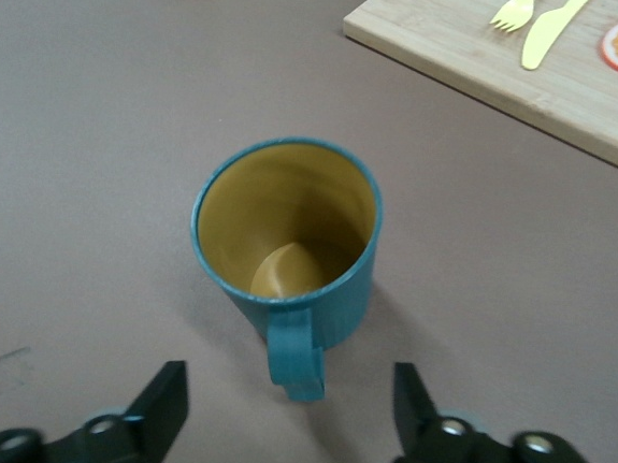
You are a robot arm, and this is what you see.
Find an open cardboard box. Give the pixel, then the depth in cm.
No open cardboard box in view
